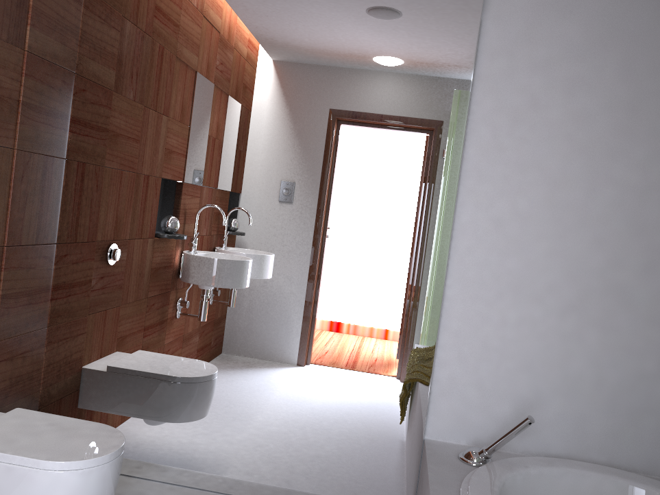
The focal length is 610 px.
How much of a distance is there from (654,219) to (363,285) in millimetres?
1000

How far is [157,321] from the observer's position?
224cm

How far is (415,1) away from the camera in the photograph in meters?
2.08

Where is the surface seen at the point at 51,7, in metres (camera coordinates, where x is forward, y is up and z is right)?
(2.04, 0.81, -0.94)

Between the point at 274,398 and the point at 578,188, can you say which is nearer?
the point at 578,188

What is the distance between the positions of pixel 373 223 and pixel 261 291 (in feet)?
1.54

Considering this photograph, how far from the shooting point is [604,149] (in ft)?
6.72

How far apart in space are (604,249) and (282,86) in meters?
1.25

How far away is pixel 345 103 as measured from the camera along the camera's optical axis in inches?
83.6

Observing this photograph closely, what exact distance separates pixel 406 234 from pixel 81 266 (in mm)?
1207

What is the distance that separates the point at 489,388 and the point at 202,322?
3.44 feet

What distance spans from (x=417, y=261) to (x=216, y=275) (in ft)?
2.37

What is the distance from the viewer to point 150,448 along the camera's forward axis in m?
2.26

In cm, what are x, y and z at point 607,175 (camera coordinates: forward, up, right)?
(205, 24, 94)

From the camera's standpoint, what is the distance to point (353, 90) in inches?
83.5

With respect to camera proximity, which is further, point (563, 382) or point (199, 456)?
point (199, 456)

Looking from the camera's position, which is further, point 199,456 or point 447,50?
point 199,456

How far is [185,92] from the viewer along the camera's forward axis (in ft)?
7.19

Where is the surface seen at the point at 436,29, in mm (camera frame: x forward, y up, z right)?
(2078, 746, 364)

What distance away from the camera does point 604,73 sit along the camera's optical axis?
6.69 feet

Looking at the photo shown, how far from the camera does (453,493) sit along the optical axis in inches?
68.2
